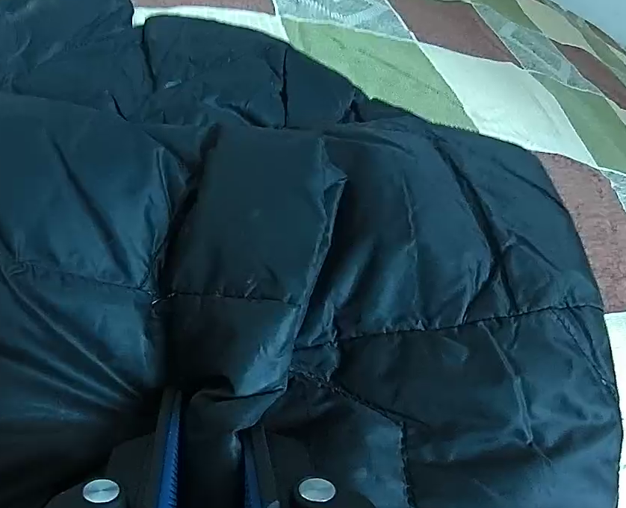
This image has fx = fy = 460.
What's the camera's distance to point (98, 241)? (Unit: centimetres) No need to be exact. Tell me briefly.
Roughly 11 centimeters from the viewpoint.
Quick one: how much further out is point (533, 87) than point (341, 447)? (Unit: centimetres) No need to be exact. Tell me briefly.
Point (533, 87) is farther by 19 centimeters.
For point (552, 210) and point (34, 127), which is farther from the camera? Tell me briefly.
The farther one is point (552, 210).
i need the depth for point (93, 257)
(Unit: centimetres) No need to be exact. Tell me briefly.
The depth is 11 centimeters.
